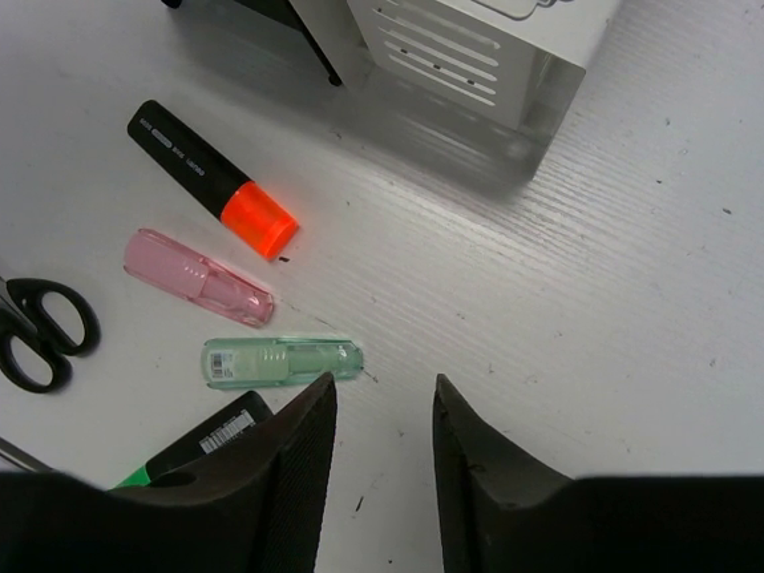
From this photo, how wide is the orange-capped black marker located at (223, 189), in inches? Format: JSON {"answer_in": 1.0}
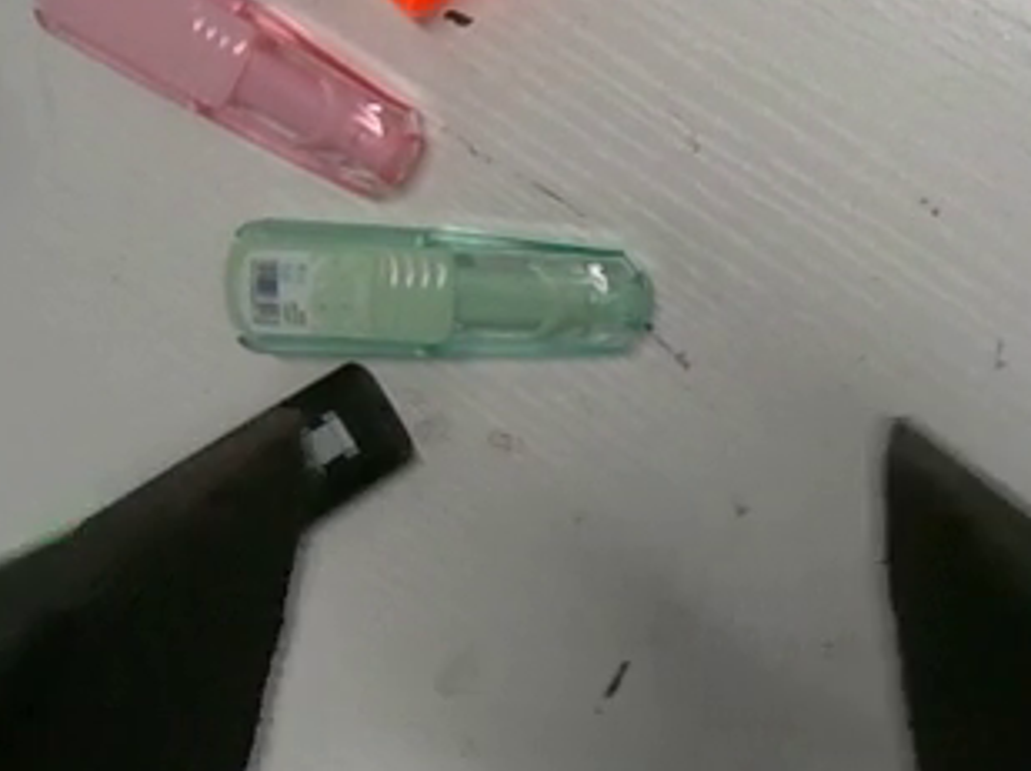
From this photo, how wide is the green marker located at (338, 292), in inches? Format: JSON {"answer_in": 1.0}
